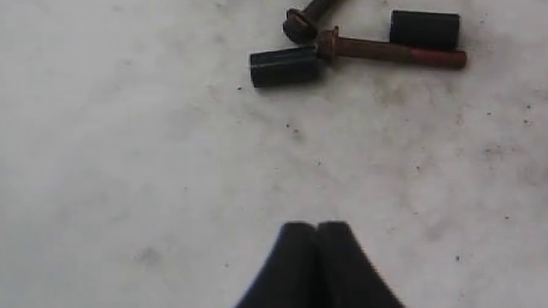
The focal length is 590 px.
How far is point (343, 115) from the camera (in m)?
0.29
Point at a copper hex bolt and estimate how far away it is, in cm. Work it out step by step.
Position in the image: (332, 44)
Edges: (316, 43), (465, 53)
Size in pixels = √((465 - 316)² + (53 - 43)²) = 149 px
True size ≈ 7.4 cm
Distance from the camera = focal length · true size / size in pixels = 590 · 7.4 / 149 = 29.3 cm
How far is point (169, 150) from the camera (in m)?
0.29
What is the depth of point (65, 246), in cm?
27.7
